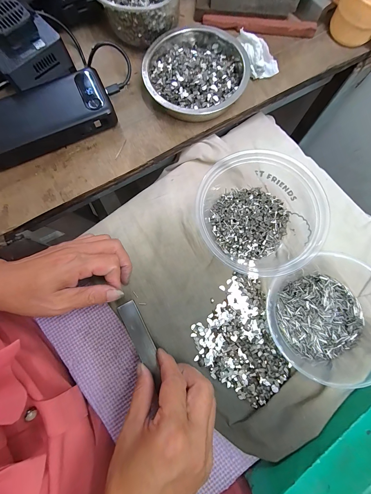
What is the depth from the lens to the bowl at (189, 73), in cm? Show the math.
Edges: (141, 73), (250, 73)
Real size parallel to the image plane ≈ 13.3 cm
Apparent size = 250 − 141 = 109 px
Focal length ≈ 230 px
Depth = focal length × real size / apparent size = 230 × 13.3 / 109 = 28.1 cm
